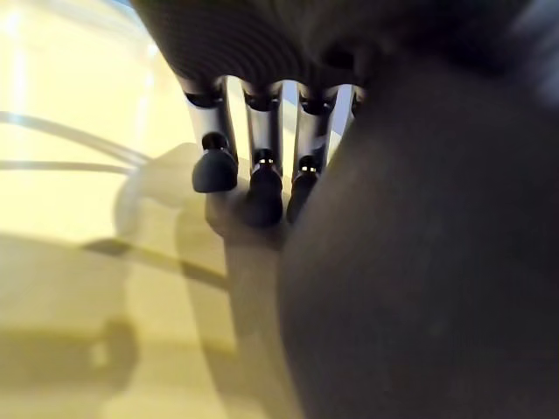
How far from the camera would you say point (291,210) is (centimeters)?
~12.9 centimeters

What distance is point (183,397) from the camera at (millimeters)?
~72 millimeters

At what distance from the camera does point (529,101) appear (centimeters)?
~4.4 centimeters

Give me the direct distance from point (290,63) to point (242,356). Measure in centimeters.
~8.8 centimeters

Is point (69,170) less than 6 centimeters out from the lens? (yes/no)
No

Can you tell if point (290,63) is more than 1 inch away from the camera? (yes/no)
Yes

